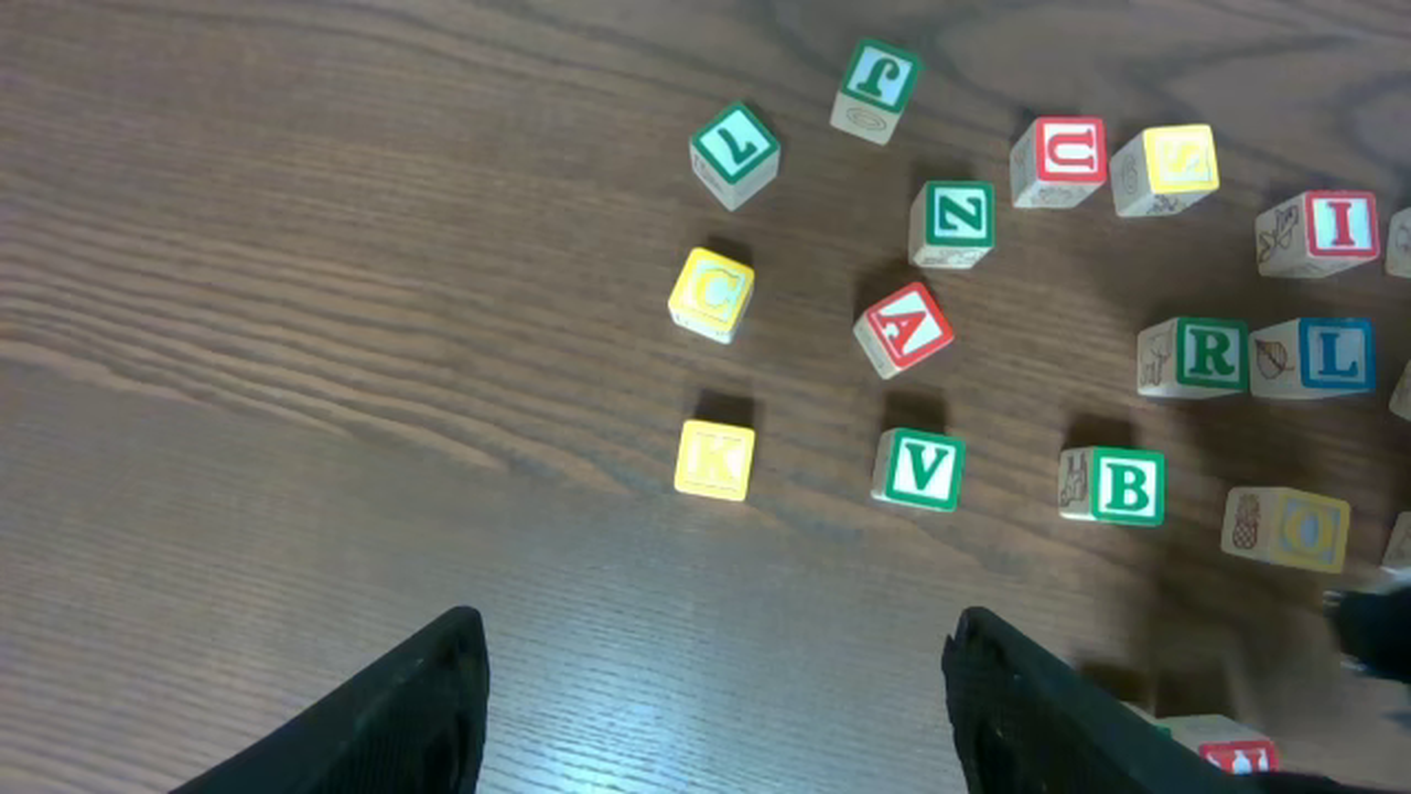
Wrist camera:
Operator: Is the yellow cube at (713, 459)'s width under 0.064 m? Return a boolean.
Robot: True
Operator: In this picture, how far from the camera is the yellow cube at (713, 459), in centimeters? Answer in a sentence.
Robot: The yellow cube at (713, 459) appears at a camera distance of 29.9 cm.
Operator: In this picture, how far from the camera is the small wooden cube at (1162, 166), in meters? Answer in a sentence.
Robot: The distance between the lens and the small wooden cube at (1162, 166) is 0.309 m.
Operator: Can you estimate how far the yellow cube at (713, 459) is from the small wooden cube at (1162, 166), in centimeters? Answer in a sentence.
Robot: As the crow flies, the small wooden cube at (1162, 166) to the yellow cube at (713, 459) is 23.3 cm.
